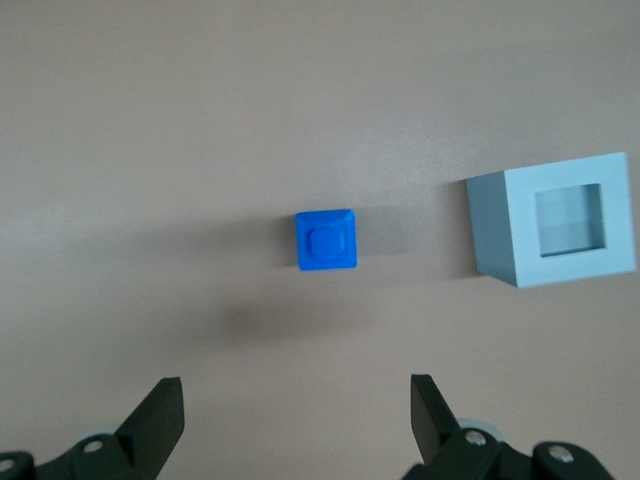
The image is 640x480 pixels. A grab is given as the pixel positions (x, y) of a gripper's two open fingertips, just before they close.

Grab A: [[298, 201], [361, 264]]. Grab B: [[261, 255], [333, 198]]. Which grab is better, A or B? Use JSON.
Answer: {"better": "A", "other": "slips"}

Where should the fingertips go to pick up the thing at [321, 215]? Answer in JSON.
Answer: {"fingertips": [[284, 241], [366, 236]]}

